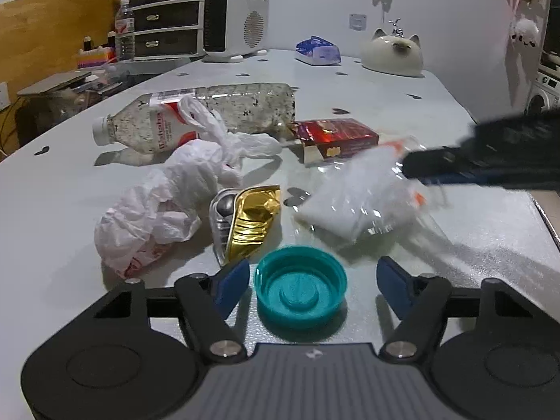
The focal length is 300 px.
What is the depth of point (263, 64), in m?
0.724
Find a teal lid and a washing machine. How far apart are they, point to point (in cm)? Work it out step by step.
Teal lid: at (299, 282), depth ~ 15.3 cm
Washing machine: at (547, 95), depth ~ 195.8 cm
Gap across the image ~ 231.0 cm
Depth gap = 195.8 - 15.3 = 180.5 cm
Straight-line distance = sqrt(gap across the image**2 + depth gap**2) = sqrt(231.0**2 + 180.5**2) = 293.2 cm
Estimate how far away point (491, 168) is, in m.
0.126
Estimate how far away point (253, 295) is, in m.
0.159
